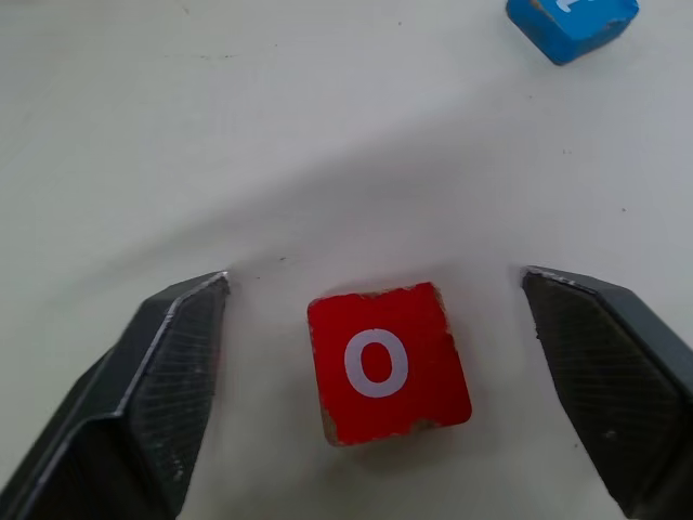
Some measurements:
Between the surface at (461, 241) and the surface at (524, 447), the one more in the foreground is the surface at (524, 447).
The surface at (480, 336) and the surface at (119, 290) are 8.7 cm apart.
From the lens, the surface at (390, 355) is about 9.0 cm away.
